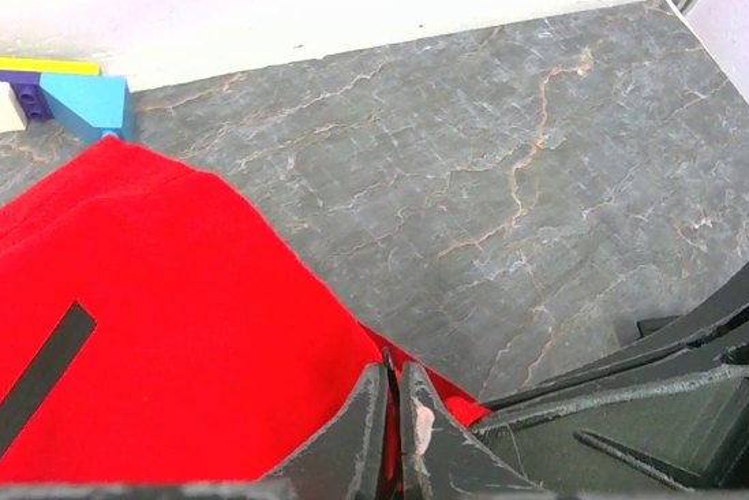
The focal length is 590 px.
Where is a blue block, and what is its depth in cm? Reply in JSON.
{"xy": [89, 99], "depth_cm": 35.1}
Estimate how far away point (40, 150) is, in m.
0.365
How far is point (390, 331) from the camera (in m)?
0.370
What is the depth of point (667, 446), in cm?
15.8
